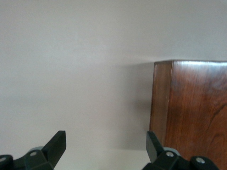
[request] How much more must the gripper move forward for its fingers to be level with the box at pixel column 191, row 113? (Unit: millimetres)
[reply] Around 220 mm
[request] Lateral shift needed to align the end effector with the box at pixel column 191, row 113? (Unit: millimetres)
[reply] 228 mm to the right
